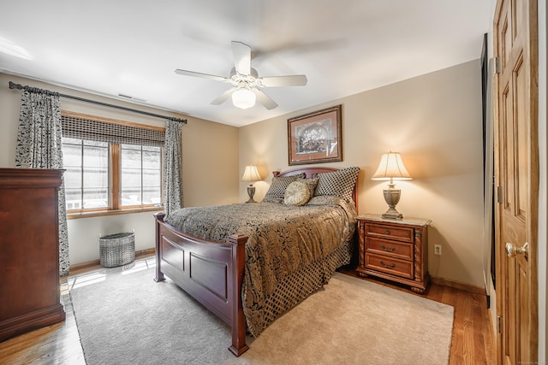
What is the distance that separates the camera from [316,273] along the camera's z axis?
238 cm

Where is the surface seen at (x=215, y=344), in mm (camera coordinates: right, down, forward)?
(-436, 1209, 1665)

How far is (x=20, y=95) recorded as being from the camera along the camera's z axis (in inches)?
108

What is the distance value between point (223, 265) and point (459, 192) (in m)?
2.63

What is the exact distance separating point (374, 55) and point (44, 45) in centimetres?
326

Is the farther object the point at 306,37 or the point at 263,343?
the point at 306,37

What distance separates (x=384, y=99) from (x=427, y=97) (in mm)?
498

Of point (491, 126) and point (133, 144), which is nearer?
point (491, 126)

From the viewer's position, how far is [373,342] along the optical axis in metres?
1.67

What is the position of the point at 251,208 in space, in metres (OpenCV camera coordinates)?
(-0.29, 0.33, 2.85)

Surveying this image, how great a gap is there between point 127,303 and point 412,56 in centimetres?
389

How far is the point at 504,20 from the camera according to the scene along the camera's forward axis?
1.16m

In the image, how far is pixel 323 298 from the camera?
7.48 feet

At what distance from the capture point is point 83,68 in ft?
8.44

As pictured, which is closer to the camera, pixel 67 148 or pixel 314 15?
pixel 314 15

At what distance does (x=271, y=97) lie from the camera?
342 cm

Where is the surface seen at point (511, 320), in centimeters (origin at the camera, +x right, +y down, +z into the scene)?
(113, 65, 106)

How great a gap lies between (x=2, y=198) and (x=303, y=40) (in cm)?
283

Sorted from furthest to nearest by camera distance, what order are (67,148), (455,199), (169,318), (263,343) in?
(67,148)
(455,199)
(169,318)
(263,343)

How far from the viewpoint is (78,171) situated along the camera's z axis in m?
3.23

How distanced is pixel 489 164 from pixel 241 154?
13.9ft

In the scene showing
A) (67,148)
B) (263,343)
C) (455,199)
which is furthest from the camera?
(67,148)

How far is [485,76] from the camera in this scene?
2.09m
